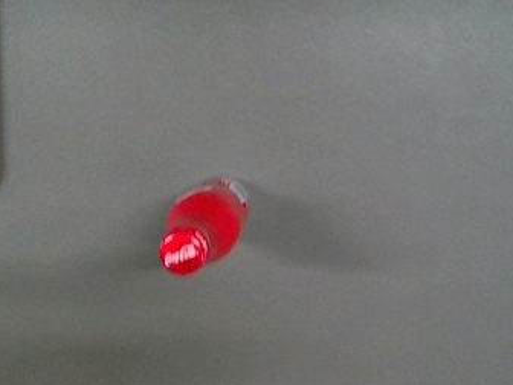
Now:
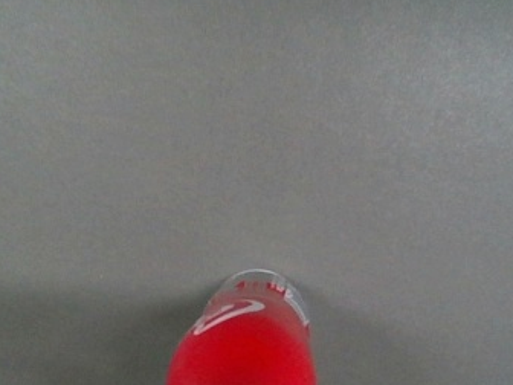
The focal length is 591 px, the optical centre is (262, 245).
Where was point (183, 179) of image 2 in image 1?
[166, 125]
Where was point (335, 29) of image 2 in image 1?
[245, 24]
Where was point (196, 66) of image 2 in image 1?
[165, 56]
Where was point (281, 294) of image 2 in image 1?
[226, 186]
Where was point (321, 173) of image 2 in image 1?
[247, 113]
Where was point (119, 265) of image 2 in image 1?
[134, 181]
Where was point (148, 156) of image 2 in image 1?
[143, 114]
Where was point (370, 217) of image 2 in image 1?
[279, 137]
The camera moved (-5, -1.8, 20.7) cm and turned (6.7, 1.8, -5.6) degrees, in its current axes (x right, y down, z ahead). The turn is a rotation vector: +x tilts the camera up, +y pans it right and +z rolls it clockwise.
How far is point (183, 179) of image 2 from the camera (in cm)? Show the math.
In image 1: (166, 125)
Lens distortion: small
Corrected for the turn = (166, 125) rotated by (-6.7, -1.8, 5.6) degrees = (157, 186)
Disparity in x = 157 - 183 = -26 px
Pixels from centre = 157 - 262 = -105 px
Depth = (focal length · move right - pixels from centre · move ahead) / disparity = (591 · (-5) - (-105) · 20.7) / (-26) = (-2955 - (-2173.5)) / (-26) = -781.5 / (-26) = 30.1 cm
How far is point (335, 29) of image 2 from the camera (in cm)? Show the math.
In image 1: (245, 24)
Lens distortion: small
Corrected for the turn = (245, 24) rotated by (-6.7, -1.8, 5.6) degrees = (245, 98)
Disparity in x = 245 - 335 = -90 px
Pixels from centre = 245 - 262 = -17 px
Depth = (focal length · move right - pixels from centre · move ahead) / disparity = (591 · (-5) - (-17) · 20.7) / (-90) = (-2955 - (-351.9)) / (-90) = -2603.1 / (-90) = 28.9 cm
